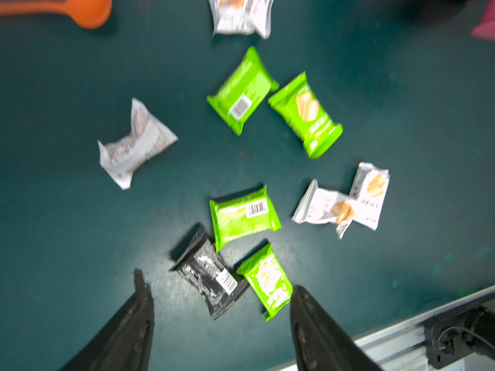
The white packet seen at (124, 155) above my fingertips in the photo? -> yes
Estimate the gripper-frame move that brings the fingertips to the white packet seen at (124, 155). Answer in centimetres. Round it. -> left: 9 cm, up: 2 cm, forward: 11 cm
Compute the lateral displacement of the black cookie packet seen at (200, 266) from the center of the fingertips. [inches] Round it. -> left: 1 in
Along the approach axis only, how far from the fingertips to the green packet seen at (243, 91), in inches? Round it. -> around 7 in
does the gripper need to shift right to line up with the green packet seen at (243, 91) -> yes
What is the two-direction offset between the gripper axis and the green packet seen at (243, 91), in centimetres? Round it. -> right: 2 cm, up: 6 cm
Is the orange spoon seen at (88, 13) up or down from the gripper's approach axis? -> up
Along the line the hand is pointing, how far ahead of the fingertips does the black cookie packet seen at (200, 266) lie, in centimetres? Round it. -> around 10 cm
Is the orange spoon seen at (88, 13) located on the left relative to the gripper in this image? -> yes
